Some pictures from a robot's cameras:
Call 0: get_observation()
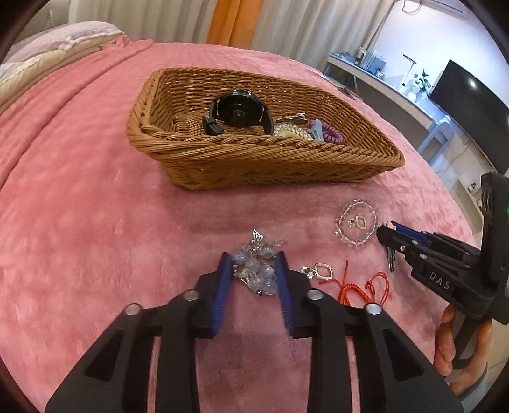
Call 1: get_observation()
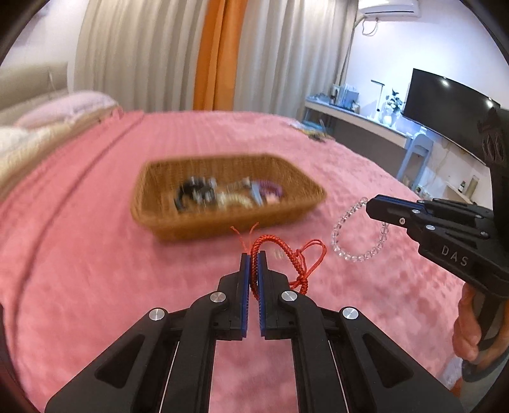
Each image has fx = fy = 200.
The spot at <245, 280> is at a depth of 91 millimetres.
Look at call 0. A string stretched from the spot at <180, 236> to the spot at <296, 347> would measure 104 millimetres.
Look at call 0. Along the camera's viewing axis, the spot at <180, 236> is 124 millimetres out.
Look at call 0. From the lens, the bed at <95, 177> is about 129 millimetres away.
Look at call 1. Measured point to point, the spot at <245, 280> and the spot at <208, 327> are 35 millimetres apart.
